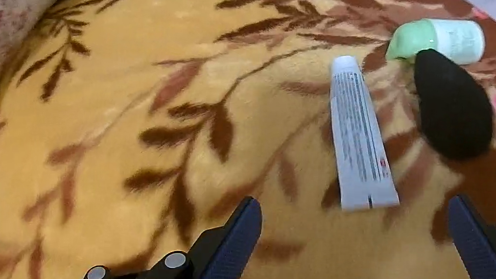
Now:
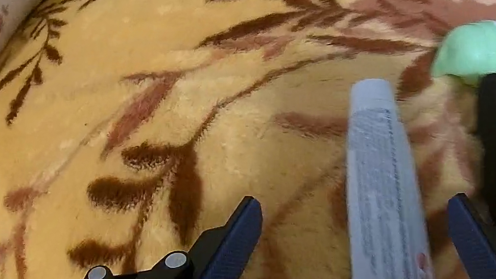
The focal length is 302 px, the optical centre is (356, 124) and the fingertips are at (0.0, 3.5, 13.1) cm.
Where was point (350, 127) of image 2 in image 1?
[332, 84]
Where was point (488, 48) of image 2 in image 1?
[424, 36]
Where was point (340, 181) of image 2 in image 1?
[327, 119]
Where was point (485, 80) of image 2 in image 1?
[418, 55]
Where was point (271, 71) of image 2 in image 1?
[274, 57]
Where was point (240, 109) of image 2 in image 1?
[256, 79]
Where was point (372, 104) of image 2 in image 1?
[346, 69]
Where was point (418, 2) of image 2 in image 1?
[377, 8]
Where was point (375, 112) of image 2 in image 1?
[348, 74]
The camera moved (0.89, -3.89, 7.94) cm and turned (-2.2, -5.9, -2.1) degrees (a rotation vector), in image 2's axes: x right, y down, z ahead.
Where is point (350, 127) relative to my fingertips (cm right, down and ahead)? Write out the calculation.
Match in image 1: (332, 84)
Lens distortion: small
Without the rotation = (332, 84) rotated by (2.2, 5.9, 2.1) degrees = (365, 72)
Disparity in y = 72 - 127 = -55 px
Pixels from centre = 72 - 124 = -52 px
Depth = (focal length × move down - pixels from centre × move ahead) / disparity = (302 × (-3.89) - (-52) × 7.94) / (-55) = (-1174.78 - (-412.88)) / (-55) = -761.9 / (-55) = 13.9 cm
Right of the camera = (x - centre x) × depth / focal length = (350 - 356) × 13.9 / 302 = -0.3 cm
Down from the camera = (y - centre y) × depth / focal length = (127 - 124) × 13.9 / 302 = 0.1 cm
Offset = (right, down, depth) - fingertips = (-0.3, 0.1, 13.9) - (0.0, 3.5, 13.1) = (-0.3, -3.4, 0.8) cm
Would closing now pinch that exact spot? no
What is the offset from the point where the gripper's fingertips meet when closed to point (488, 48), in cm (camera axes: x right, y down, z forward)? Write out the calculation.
Match in image 1: (424, 36)
Lens distortion: too large to triangulate
Depth ≈ 16.8 cm
Right of the camera ≈ 8.1 cm
Down from the camera ≈ -4.6 cm
Offset = (right, down, depth) - fingertips = (8.1, -4.6, 16.8) - (0.0, 3.5, 13.1) = (8.1, -8.1, 3.7) cm
Would closing now pinch that exact spot? no
